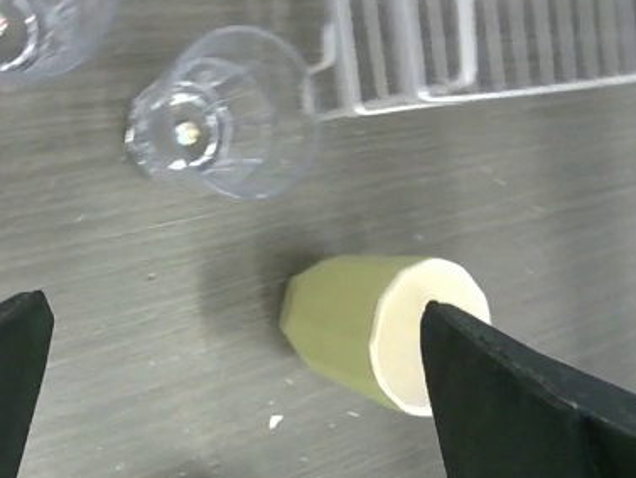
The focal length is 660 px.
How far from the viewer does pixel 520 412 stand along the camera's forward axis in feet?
0.33

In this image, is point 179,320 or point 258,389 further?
point 258,389

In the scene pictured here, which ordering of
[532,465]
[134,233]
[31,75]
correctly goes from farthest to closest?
[134,233]
[31,75]
[532,465]

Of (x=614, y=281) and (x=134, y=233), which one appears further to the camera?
(x=614, y=281)

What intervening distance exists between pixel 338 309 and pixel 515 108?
27.6 cm

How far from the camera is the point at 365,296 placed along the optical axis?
13.76 inches

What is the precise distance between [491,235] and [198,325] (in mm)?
258

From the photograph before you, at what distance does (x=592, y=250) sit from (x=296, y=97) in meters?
0.33

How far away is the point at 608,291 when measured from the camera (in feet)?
2.06

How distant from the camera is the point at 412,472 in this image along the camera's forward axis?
505 mm

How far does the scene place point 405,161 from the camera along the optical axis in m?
0.49

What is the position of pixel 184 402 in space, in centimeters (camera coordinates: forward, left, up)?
(39.8, 8.2, -10.0)

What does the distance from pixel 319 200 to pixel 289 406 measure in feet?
0.46

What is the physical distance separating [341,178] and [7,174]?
0.715 feet

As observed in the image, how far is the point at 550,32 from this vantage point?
568 mm

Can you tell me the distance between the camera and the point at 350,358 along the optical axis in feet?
1.15

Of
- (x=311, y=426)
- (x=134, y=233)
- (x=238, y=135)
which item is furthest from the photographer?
(x=311, y=426)

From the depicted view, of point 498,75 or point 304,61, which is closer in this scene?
point 304,61

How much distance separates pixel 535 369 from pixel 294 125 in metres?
0.34

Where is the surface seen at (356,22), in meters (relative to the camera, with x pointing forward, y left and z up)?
(0.458, -0.026, 0.149)

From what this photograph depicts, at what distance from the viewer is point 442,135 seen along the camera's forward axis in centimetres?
50.7

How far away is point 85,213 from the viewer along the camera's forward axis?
1.177 ft

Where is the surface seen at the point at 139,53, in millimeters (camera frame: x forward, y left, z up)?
(372, 104, 108)
